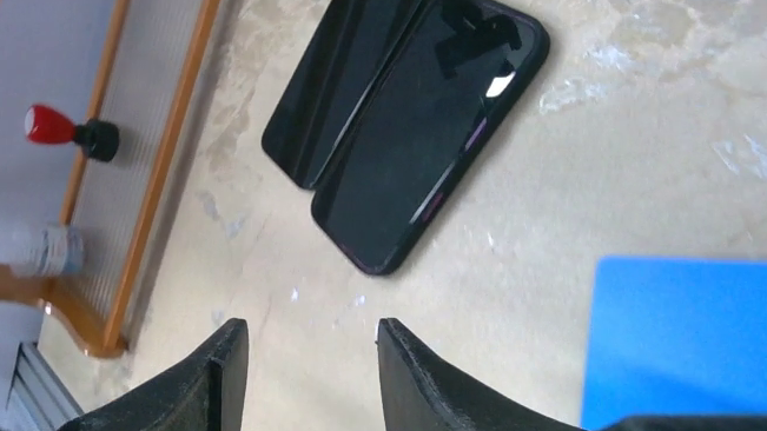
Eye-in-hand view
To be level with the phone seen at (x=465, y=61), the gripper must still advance 16.4 centimetres.
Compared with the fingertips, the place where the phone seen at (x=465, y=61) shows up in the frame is higher.
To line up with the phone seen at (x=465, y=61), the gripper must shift right.
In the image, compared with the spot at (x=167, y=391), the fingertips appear higher.
